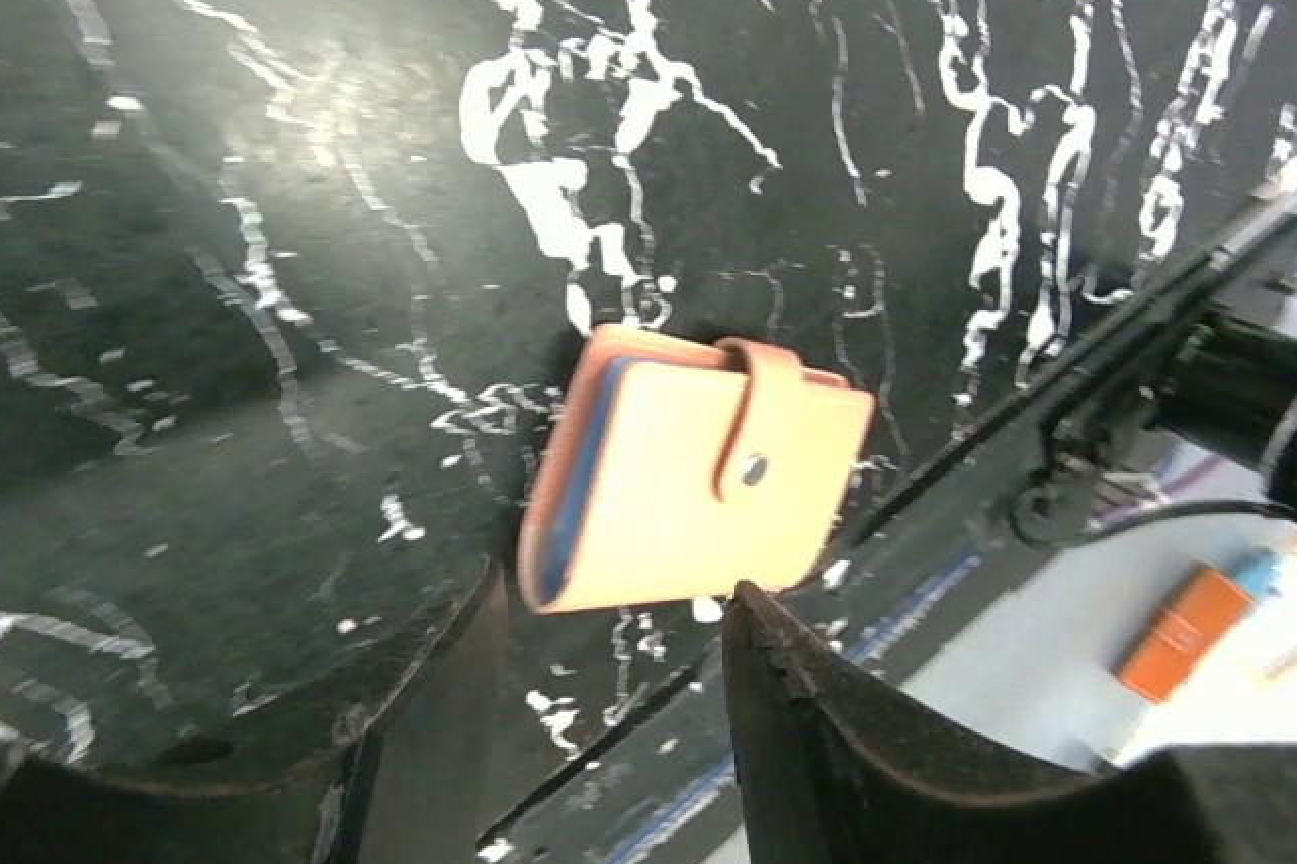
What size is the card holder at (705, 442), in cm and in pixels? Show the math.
Physical size ≈ 7.6 cm
Edge pixels: (654, 601), (738, 341)
Size in the image = √((738 − 654)² + (601 − 341)²) = 273 px
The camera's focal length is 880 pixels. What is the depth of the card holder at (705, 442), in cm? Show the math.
Depth = focal length × physical size ÷ size in the image = 880 × 7.6 ÷ 273 = 24.5 cm
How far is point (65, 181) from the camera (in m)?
0.144
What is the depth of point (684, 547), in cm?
24.5
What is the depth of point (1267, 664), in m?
2.369
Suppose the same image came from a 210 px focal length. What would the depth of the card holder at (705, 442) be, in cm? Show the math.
Depth = focal length × physical size ÷ size in the image = 210 × 7.6 ÷ 273 = 5.8 cm
